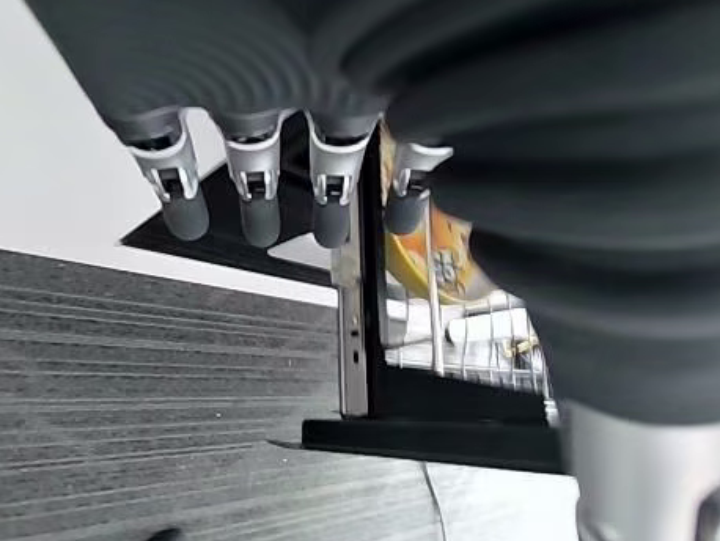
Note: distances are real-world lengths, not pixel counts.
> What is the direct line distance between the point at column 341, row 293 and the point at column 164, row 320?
My estimate is 397 mm.
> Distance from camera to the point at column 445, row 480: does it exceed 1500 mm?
No
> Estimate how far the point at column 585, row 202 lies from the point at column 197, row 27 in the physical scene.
That's roughly 55 mm.
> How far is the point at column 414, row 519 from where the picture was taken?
It's 967 mm away.
